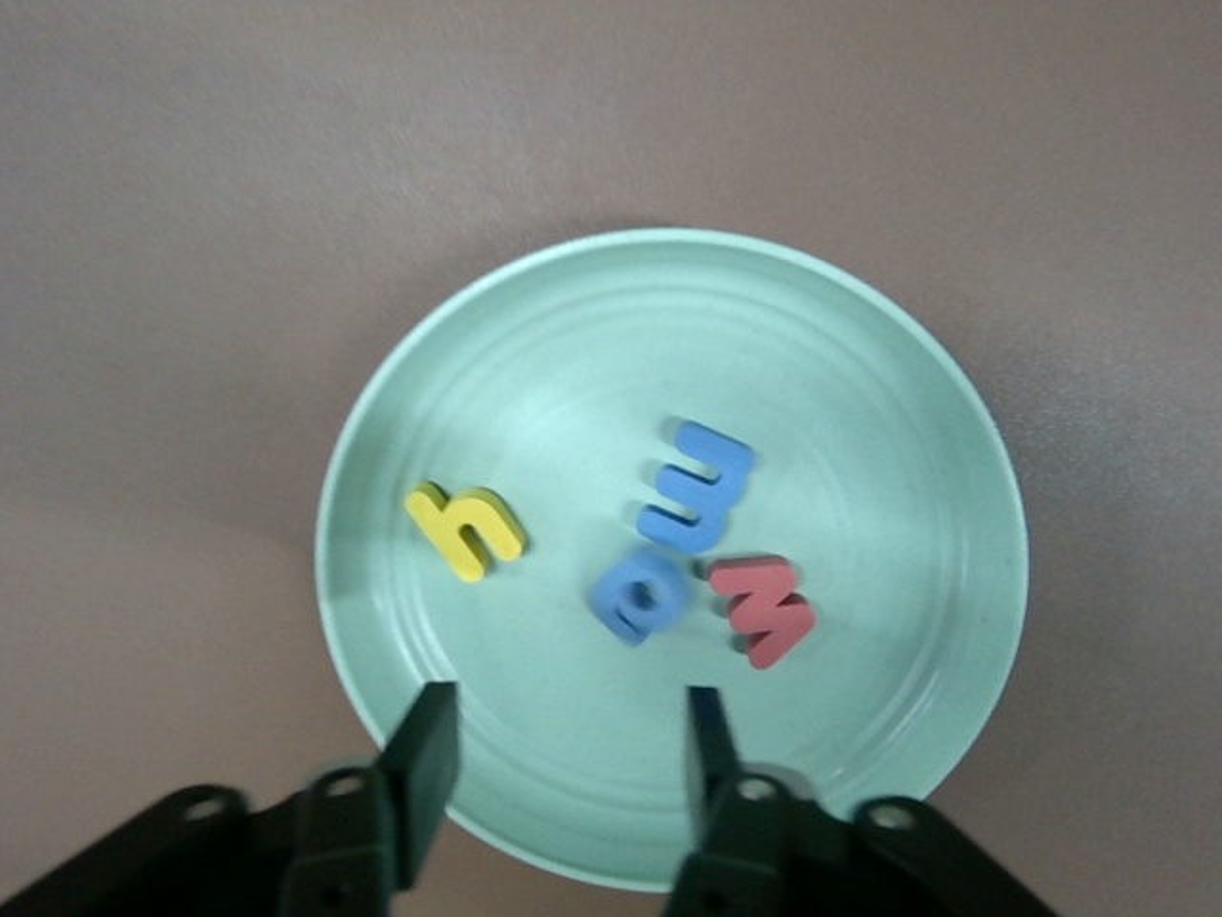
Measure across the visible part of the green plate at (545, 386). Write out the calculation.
Real size: about 19.6 cm
Opposite edges: (337, 664), (995, 429)
Size in the image = sqrt((995 - 337)^2 + (664 - 429)^2) = 699 px
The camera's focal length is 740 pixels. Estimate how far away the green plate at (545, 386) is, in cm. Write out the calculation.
Distance from the camera = focal length * real size / size in the image = 740 * 19.6 / 699 = 20.7 cm
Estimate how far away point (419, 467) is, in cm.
22.1
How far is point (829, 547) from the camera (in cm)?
22.4
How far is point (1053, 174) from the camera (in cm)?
20.0
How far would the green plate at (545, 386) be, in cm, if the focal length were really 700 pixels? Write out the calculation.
Distance from the camera = focal length * real size / size in the image = 700 * 19.6 / 699 = 19.6 cm
